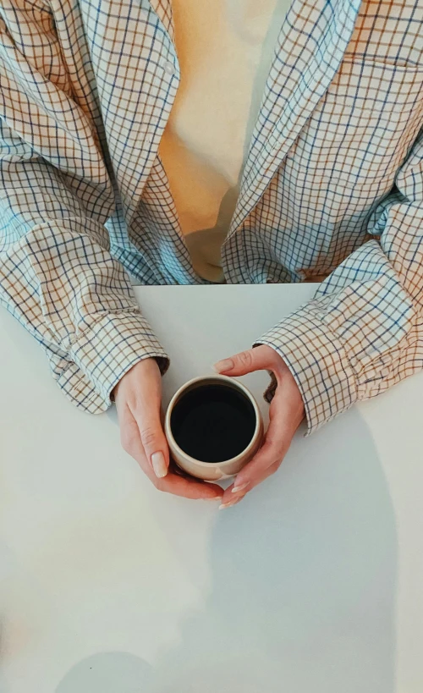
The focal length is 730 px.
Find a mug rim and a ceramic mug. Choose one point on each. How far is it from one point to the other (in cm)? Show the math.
Mug rim: pixel (223, 380), depth: about 64.1 cm
Ceramic mug: pixel (213, 466), depth: about 61.4 cm
Difference in the image plane: about 7.2 cm
Depth difference = 64.1 - 61.4 = 2.7 cm
Distance = sqrt(difference in the image plane^2 + depth difference^2) = sqrt(7.2^2 + 2.7^2) = 7.7 cm
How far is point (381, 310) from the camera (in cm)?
75.8
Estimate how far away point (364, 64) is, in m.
0.70
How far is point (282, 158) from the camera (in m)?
0.80
